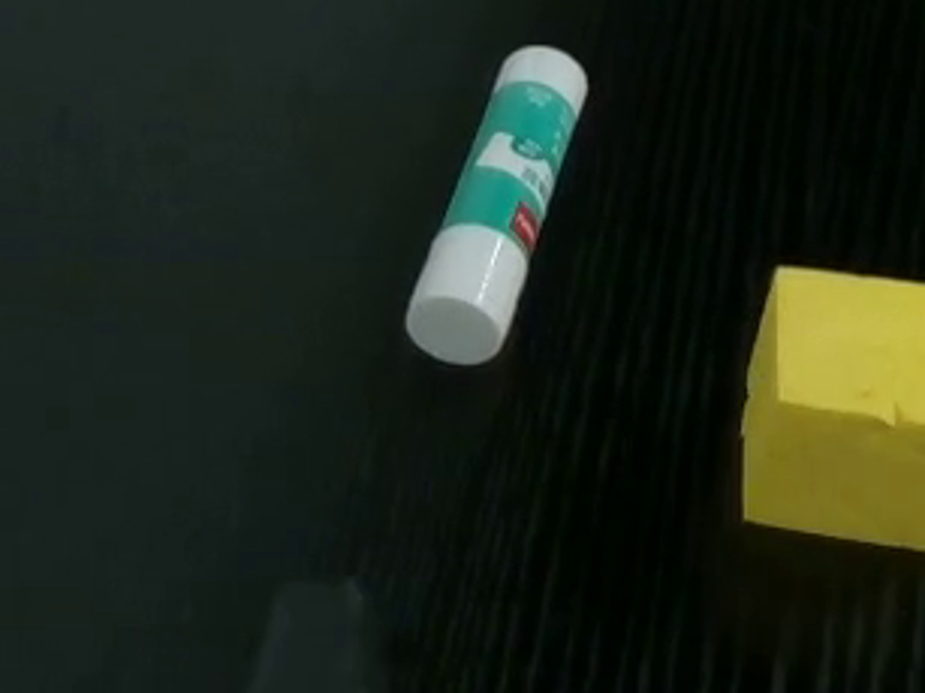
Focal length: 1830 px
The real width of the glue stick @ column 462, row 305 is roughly 1.9 centimeters.
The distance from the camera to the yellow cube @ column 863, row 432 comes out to 32.2 centimeters.
